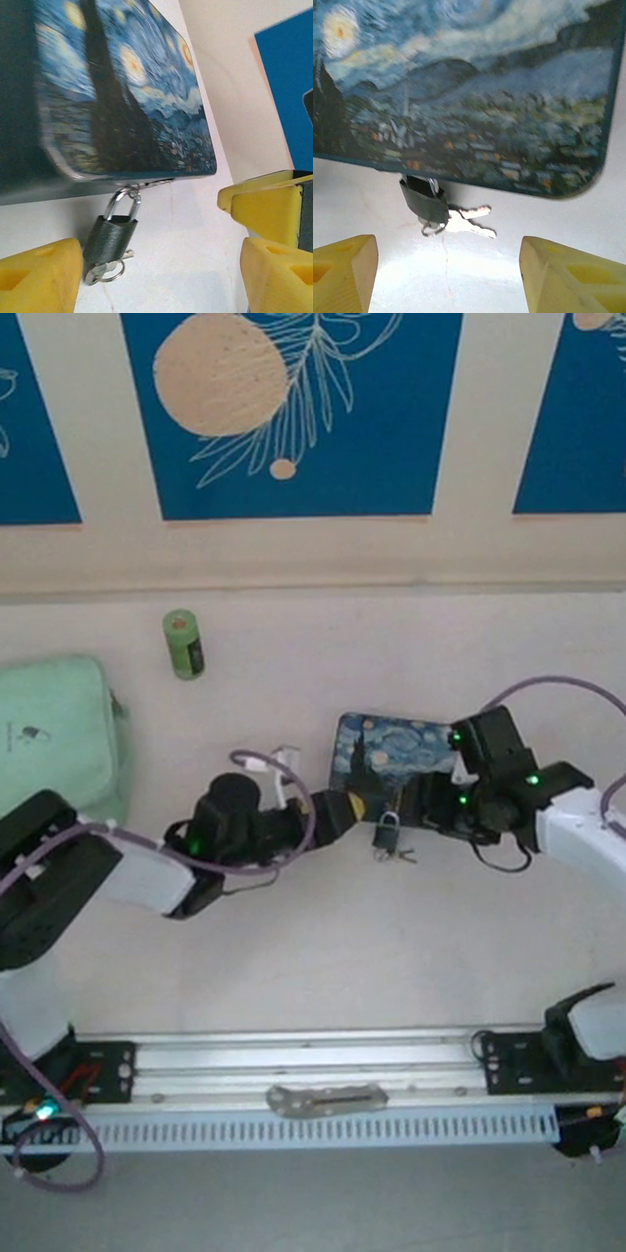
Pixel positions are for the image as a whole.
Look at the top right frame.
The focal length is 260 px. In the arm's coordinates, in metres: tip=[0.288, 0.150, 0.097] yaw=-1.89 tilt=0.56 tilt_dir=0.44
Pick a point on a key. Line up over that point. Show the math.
Key: at (458, 222)
Spot straight below the gripper: (498, 199)
Offset right in the picture ≈ -0.029 m
Offset up in the picture ≈ -0.020 m
Picture right, in the arm's axes = (cos(yaw), sin(yaw)) = (cos(-1.89), sin(-1.89)) = (-0.314, -0.949)
Picture up, in the arm's axes = (-sin(yaw), cos(yaw)) = (0.949, -0.314)
Move = offset right * picture right + offset up * picture up = -0.029 * (-0.314, -0.949) + (-0.020) * (0.949, -0.314) = (-0.010, 0.034) m
Target = tip + move = (0.288, 0.150) + (-0.010, 0.034) = (0.278, 0.184) m
Distance to move = sqrt((-0.010)^2 + 0.034^2) = 0.035 m
Lined up already (within 0.02 m)? 0.035 >= 0.02, so no
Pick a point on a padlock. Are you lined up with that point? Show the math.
Padlock: at (427, 201)
Spot straight below the gripper: (498, 199)
Offset right in the picture ≈ -0.037 m
Offset up in the picture ≈ 0.001 m
Picture right, in the arm's axes = (cos(yaw), sin(yaw)) = (cos(-1.89), sin(-1.89)) = (-0.314, -0.949)
Picture up, in the arm's axes = (-sin(yaw), cos(yaw)) = (0.949, -0.314)
Move = offset right * picture right + offset up * picture up = -0.037 * (-0.314, -0.949) + 0.001 * (0.949, -0.314) = (0.013, 0.035) m
Target = tip + move = (0.288, 0.150) + (0.013, 0.035) = (0.301, 0.185) m
Distance to move = sqrt(0.013^2 + 0.035^2) = 0.037 m
Lined up (within 0.02 m)? 0.037 >= 0.02, so no
